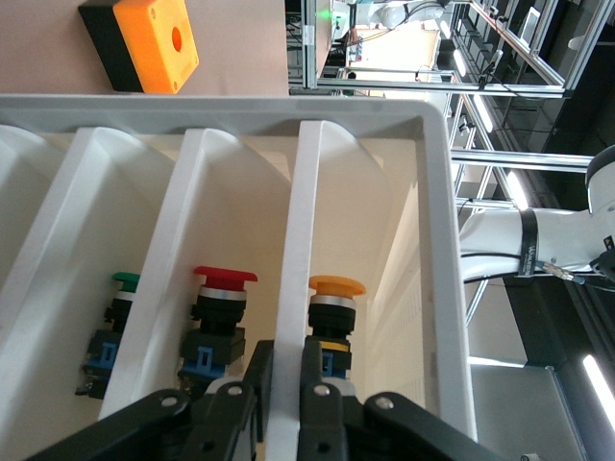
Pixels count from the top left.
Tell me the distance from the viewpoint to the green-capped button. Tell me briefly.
Around 9.6 inches.
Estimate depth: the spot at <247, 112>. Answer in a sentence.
I'd estimate 8.2 inches.
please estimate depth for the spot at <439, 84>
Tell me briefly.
About 68.6 inches.
